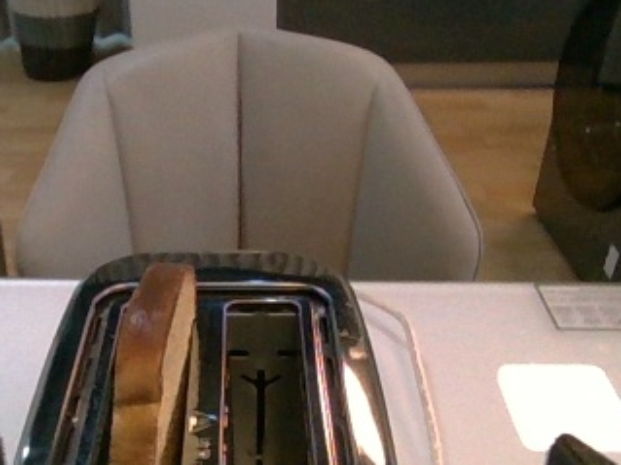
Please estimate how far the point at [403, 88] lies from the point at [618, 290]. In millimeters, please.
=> That's roughly 320 mm.
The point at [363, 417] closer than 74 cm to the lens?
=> yes
